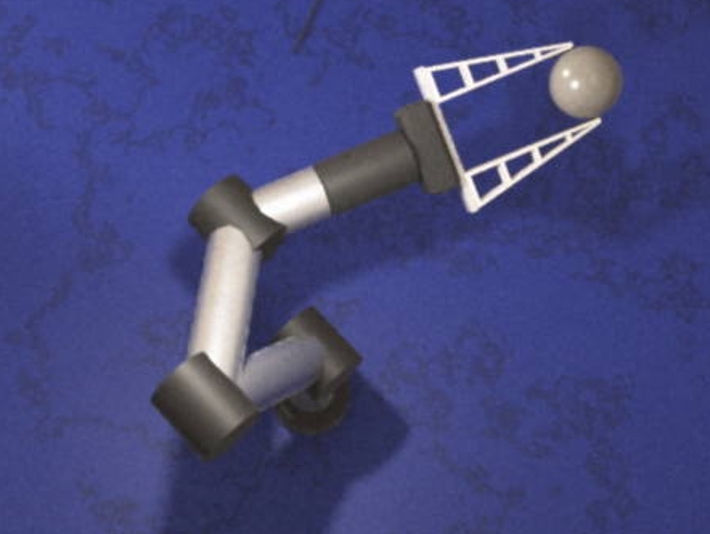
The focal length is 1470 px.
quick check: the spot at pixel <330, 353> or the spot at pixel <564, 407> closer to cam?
spot at pixel <330, 353>
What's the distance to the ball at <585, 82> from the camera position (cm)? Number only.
115.8
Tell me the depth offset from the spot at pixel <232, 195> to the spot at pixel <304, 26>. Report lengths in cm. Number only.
36.3
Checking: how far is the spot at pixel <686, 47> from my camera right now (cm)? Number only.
151.0
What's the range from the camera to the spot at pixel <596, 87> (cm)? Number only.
115.8
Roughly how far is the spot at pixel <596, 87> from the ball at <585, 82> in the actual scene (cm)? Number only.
1.0
